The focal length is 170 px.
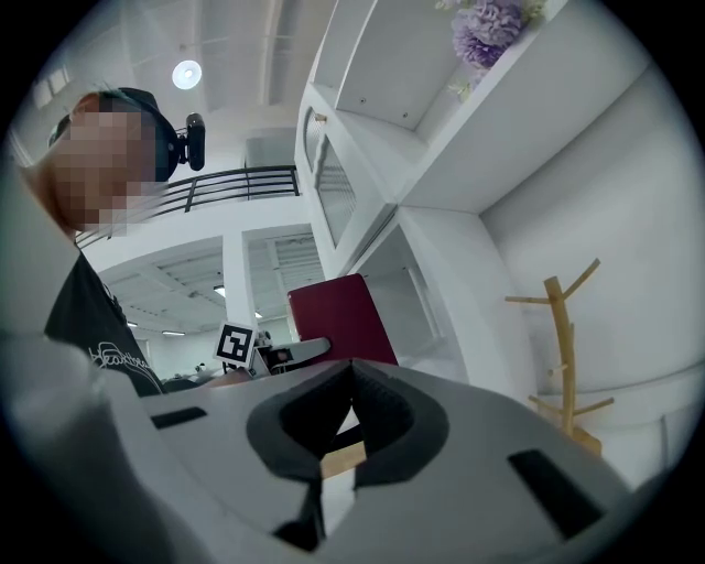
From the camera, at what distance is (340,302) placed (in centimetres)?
31.3

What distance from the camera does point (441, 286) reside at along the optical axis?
17.7 centimetres

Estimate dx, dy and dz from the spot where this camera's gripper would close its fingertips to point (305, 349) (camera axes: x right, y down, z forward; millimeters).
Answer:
(-70, 58, 147)

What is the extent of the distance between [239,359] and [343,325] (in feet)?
0.591

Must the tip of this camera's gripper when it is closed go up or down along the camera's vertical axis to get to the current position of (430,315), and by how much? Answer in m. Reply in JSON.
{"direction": "down", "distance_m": 0.055}

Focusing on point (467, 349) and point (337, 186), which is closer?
point (467, 349)

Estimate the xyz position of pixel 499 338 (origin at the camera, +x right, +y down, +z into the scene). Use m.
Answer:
(0.209, 0.082, 0.185)

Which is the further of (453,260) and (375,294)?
(375,294)

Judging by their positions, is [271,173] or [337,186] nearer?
[337,186]

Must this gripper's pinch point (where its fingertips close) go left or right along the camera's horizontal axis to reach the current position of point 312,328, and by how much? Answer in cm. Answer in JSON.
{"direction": "left", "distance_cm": 6.6}

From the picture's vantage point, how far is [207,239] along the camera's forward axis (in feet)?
4.612

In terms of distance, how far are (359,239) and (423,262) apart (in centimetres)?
12.8

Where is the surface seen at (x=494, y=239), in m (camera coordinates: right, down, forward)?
(0.290, -0.086, 0.276)

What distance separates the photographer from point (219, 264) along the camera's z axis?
7.134 ft

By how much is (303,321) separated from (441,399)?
0.874 feet

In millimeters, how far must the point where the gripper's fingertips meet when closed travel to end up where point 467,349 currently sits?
150

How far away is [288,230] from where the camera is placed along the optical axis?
180.1 centimetres

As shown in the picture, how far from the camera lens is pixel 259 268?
2456 mm

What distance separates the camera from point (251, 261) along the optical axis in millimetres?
2227

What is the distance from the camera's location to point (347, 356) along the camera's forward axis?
0.280 m

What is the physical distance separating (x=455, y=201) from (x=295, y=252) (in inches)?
98.31

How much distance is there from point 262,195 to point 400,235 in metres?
2.505

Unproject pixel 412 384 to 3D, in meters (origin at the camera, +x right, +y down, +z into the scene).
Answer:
(0.028, 0.050, 0.070)

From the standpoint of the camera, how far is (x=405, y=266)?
449 mm

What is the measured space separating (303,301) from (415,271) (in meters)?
0.371

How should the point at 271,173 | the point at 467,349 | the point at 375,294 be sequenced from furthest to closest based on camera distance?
1. the point at 271,173
2. the point at 375,294
3. the point at 467,349

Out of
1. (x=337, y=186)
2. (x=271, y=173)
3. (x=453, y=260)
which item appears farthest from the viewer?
(x=271, y=173)
